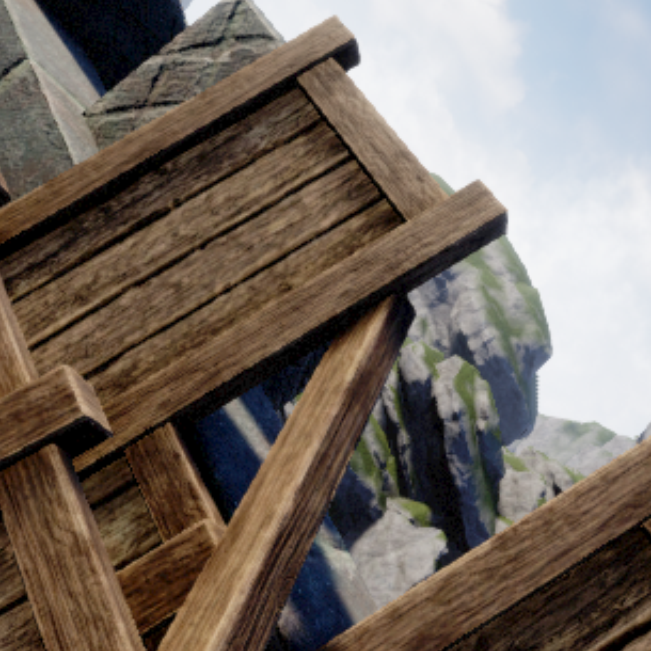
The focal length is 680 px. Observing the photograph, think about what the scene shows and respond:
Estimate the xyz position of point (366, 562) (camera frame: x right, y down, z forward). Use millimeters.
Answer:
(3202, 18247, 51411)

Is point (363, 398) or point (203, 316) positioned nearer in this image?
point (363, 398)

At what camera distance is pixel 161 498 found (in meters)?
1.95

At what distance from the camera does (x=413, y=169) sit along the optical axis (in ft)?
7.40

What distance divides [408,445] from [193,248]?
57018mm

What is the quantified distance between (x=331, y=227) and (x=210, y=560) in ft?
3.80

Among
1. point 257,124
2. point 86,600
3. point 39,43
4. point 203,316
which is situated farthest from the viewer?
point 39,43

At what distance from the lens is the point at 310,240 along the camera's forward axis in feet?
7.43

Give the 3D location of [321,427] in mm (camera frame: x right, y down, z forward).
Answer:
(-7, 262, 1720)

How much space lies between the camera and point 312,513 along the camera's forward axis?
62.9 inches

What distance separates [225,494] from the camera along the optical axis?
6.91ft

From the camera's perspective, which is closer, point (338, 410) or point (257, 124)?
point (338, 410)

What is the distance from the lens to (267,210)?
7.73ft

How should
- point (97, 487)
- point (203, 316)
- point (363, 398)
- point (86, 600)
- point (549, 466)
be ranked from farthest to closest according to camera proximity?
point (549, 466), point (203, 316), point (97, 487), point (363, 398), point (86, 600)

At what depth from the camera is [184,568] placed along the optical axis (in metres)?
1.63

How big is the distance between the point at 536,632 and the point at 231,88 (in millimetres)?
2063

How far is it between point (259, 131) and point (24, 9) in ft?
8.17

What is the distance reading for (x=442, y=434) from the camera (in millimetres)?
55916

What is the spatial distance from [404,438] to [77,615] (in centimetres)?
5760

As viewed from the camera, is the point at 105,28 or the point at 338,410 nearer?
the point at 338,410

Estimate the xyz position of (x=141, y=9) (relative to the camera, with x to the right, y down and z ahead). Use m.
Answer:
(-1.32, -2.28, 5.17)

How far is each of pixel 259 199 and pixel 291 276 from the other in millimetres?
340

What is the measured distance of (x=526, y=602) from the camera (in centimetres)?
165
